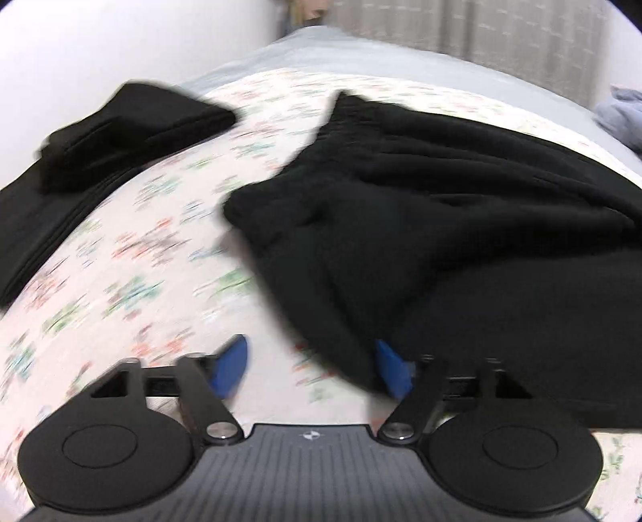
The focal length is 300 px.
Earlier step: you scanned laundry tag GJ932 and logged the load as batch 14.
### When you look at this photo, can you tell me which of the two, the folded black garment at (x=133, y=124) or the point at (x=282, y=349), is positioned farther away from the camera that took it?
The folded black garment at (x=133, y=124).

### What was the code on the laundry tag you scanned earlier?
The laundry tag's code was GJ932.

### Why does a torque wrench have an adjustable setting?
It lets the user tighten a bolt to a chosen torque without over-tightening it.

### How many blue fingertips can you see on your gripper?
Two

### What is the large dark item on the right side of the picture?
A black garment

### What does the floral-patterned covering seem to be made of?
Woven fabric

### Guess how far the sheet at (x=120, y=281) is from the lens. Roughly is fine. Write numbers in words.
Seven inches.

